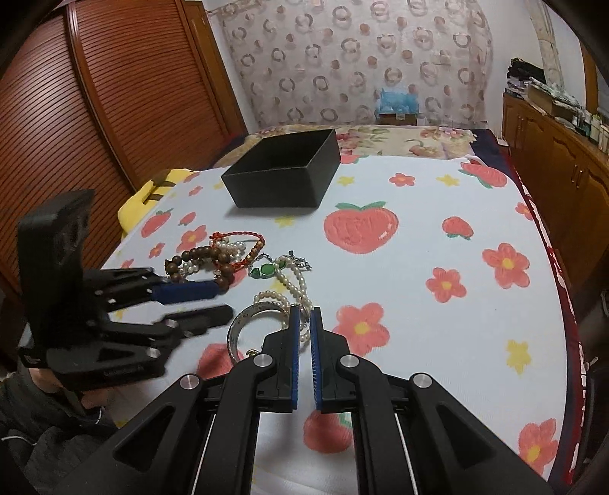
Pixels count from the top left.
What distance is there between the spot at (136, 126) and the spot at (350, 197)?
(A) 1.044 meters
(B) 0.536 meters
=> (A)
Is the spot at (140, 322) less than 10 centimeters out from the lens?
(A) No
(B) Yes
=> (A)
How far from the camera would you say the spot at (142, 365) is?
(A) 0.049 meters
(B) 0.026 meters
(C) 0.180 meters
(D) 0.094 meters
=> (D)
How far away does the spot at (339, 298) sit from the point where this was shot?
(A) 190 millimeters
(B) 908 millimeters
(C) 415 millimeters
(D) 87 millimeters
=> (A)
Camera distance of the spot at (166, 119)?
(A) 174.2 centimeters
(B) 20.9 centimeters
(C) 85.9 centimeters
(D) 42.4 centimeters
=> (C)
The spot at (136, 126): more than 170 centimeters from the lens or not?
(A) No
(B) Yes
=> (A)
